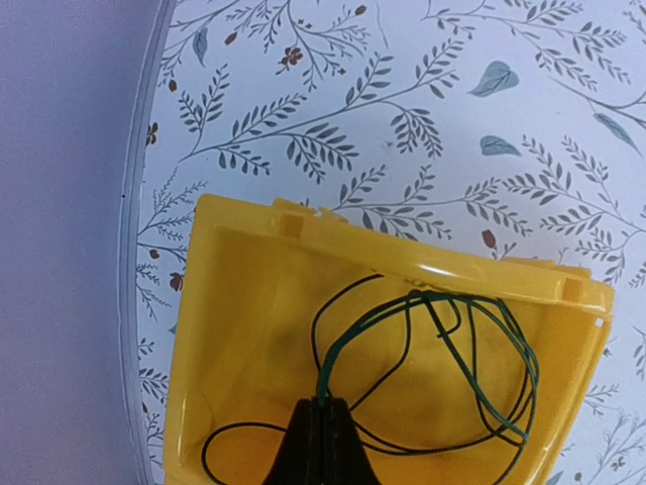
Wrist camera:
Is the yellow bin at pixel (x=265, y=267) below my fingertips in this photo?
no
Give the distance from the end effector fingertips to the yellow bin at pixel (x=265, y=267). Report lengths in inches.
3
